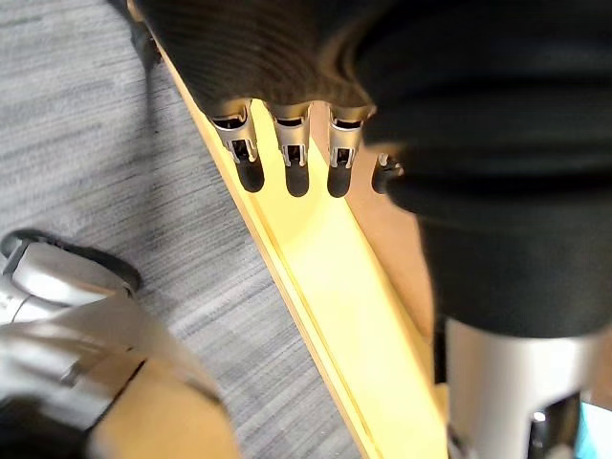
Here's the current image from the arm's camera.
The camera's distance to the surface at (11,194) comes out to 17 inches.
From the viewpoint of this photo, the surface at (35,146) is 17 inches away.
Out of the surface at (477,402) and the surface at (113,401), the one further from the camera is the surface at (113,401).
